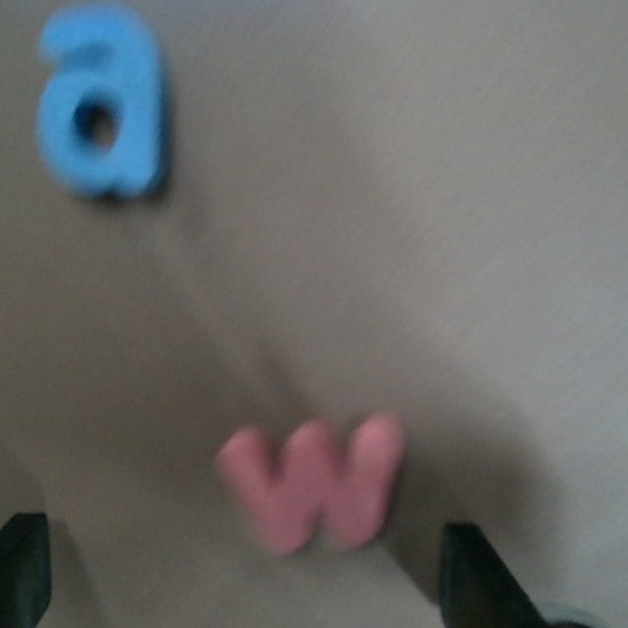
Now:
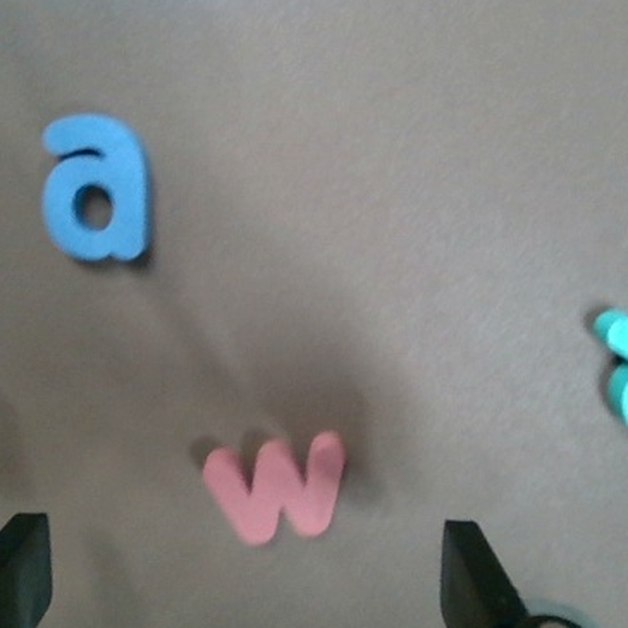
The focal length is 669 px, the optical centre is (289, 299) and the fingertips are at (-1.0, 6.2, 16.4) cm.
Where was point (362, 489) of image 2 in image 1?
[422, 492]
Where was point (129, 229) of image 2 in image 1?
[140, 149]
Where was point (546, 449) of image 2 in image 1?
out of view
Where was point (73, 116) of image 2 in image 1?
[76, 3]
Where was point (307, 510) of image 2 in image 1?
[351, 512]
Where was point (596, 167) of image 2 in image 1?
out of view
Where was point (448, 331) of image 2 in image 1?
[540, 291]
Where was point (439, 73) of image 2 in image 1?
out of view
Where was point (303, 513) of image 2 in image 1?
[346, 516]
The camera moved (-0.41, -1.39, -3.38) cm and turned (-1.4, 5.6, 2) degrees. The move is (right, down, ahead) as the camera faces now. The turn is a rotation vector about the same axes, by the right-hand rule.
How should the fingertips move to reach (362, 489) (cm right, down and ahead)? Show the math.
In image 1: (422, 492)
Lens distortion: small
With the camera's turn undone = (422, 492) rotated by (1.4, -5.6, -2) degrees = (361, 468)
Disparity in y = 468 - 489 = -21 px
Pixels from centre = 468 - 299 = 169 px
Depth = (focal length · move down - pixels from centre · move ahead) / disparity = (669 · (-1.39) - 169 · (-3.38)) / (-21) = (-929.91 - (-571.22)) / (-21) = -358.69 / (-21) = 17.1 cm
Right of the camera = (x - centre x) · depth / focal length = (362 - 289) · 17.1 / 669 = 1.9 cm
Down from the camera = (y - centre y) · depth / focal length = (489 - 299) · 17.1 / 669 = 4.9 cm
From the fingertips = (right, down, depth) - fingertips = (1.9, 4.9, 17.1) - (-1.0, 6.2, 16.4) = (2.9, -1.3, 0.7) cm
Would the fingertips close on that exact spot? maybe
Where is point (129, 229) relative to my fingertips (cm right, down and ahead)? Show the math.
In image 1: (140, 149)
Lens distortion: small
With the camera's turn undone = (140, 149) rotated by (1.4, -5.6, -2) degrees = (63, 134)
Disparity in y = 134 - 229 = -95 px
Pixels from centre = 134 - 299 = -165 px
Depth = (focal length · move down - pixels from centre · move ahead) / disparity = (669 · (-1.39) - (-165) · (-3.38)) / (-95) = (-929.91 - 557.7) / (-95) = -1487.61 / (-95) = 15.7 cm
Right of the camera = (x - centre x) · depth / focal length = (129 - 289) · 15.7 / 669 = -3.8 cm
Down from the camera = (y - centre y) · depth / focal length = (229 - 299) · 15.7 / 669 = -1.6 cm
From the fingertips = (right, down, depth) - fingertips = (-3.8, -1.6, 15.7) - (-1.0, 6.2, 16.4) = (-2.8, -7.8, -0.7) cm
Would the fingertips close on that exact spot? no
